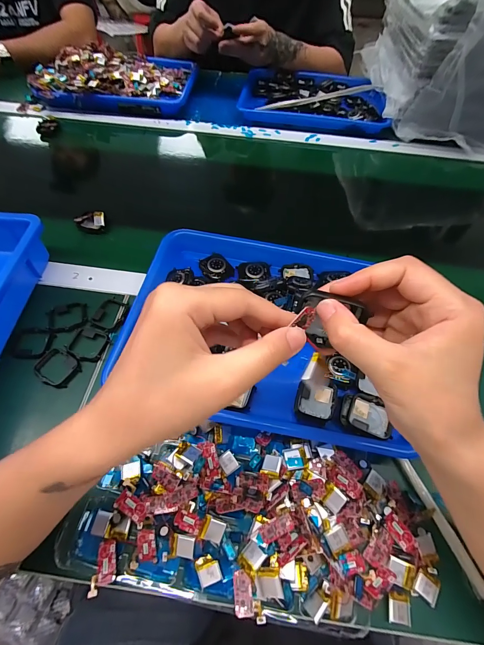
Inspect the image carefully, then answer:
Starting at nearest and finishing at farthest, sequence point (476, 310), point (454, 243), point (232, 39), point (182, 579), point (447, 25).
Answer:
point (476, 310)
point (182, 579)
point (447, 25)
point (232, 39)
point (454, 243)

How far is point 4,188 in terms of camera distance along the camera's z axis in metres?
1.261

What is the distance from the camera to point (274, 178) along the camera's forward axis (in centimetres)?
107.7

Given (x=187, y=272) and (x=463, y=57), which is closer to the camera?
(x=187, y=272)

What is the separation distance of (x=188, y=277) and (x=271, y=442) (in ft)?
0.718

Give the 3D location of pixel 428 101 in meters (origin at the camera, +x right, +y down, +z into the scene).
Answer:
(0.349, -0.414, 0.588)

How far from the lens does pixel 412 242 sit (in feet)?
5.975

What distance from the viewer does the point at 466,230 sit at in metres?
1.601

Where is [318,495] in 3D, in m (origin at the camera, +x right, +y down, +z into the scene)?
(0.068, 0.155, 0.281)

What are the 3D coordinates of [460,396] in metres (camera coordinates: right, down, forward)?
(0.115, 0.039, 0.165)

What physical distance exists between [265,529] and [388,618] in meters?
0.118

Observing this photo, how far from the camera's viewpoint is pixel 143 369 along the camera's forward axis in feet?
0.489

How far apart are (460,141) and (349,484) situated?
2.249 ft

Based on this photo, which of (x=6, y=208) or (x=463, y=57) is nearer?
(x=463, y=57)

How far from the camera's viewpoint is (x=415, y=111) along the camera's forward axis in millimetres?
608

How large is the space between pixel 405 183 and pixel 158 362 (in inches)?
30.80

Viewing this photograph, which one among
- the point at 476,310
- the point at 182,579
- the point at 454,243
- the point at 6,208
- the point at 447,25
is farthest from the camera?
the point at 454,243

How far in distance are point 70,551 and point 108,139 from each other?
787 mm

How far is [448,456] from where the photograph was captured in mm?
173

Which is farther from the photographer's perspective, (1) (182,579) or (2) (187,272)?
(2) (187,272)

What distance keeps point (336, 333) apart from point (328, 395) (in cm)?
17.3

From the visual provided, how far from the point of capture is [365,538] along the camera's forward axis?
0.906ft

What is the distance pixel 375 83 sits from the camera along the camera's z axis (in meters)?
0.730
